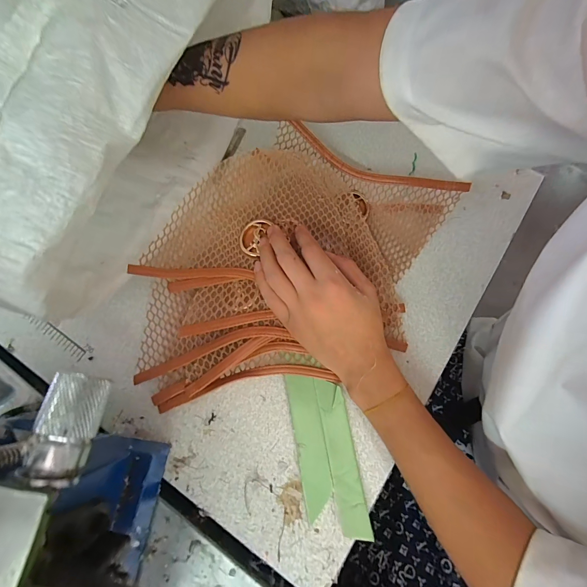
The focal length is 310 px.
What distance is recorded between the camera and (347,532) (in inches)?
10.89

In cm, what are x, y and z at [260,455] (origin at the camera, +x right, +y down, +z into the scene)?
(-3.2, 15.8, 30.1)

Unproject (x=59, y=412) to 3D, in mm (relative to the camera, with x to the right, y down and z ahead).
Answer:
(-98, 50, 130)

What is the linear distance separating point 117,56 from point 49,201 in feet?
0.411

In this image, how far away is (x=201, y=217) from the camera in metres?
0.330

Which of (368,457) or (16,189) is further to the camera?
(368,457)

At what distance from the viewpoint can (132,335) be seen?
32.8 centimetres

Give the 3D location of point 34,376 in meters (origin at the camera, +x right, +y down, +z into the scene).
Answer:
(-0.263, 0.084, 0.314)

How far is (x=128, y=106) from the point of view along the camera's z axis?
25.0 centimetres

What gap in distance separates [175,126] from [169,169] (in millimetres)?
65

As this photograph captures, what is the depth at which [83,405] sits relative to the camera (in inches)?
5.31

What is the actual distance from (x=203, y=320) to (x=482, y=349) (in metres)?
0.360

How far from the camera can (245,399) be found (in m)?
0.313

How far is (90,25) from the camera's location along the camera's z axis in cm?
23.1

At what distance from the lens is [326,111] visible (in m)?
0.264

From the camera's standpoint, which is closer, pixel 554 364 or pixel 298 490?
pixel 554 364

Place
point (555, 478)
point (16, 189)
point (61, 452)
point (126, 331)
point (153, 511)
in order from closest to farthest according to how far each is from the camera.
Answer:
1. point (61, 452)
2. point (16, 189)
3. point (555, 478)
4. point (153, 511)
5. point (126, 331)

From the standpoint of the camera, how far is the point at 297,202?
0.340m

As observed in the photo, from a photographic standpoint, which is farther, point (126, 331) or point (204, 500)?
point (126, 331)

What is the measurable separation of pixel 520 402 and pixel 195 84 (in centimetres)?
39.6

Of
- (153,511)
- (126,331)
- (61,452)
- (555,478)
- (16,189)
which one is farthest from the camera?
(126,331)

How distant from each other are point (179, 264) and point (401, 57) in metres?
0.260
